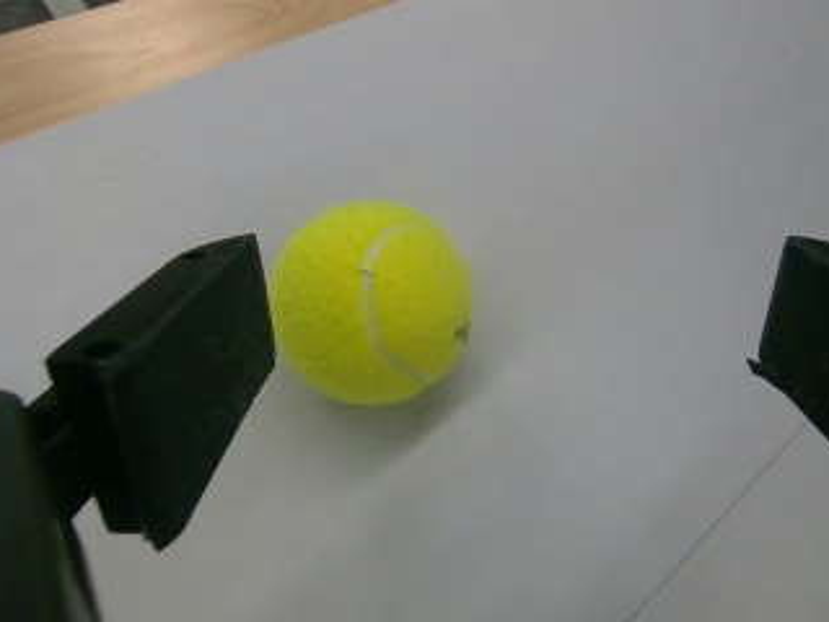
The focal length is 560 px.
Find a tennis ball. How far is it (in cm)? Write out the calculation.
Location: (369, 288)
Edges: (370, 203), (370, 403)
Size in pixels = 403 - 203 = 200 px
True size ≈ 6.1 cm
Distance from the camera = focal length * true size / size in pixels = 560 * 6.1 / 200 = 17.1 cm
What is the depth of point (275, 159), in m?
0.24
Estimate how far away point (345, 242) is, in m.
0.16
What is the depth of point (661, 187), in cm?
27.6
